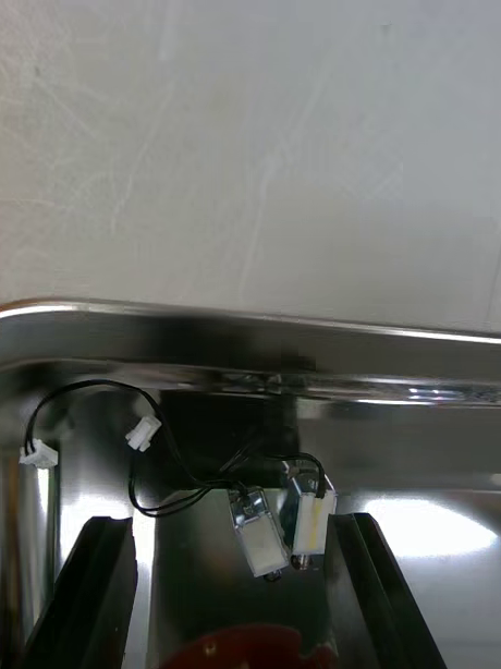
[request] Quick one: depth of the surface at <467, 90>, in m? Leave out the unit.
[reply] 0.113
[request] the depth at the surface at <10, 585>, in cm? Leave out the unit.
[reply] 11.3
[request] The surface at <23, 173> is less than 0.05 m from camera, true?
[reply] no
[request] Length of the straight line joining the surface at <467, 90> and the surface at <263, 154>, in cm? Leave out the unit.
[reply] 5.8
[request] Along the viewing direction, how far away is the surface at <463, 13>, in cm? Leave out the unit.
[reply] 10.9
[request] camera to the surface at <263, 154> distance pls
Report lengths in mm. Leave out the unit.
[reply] 108
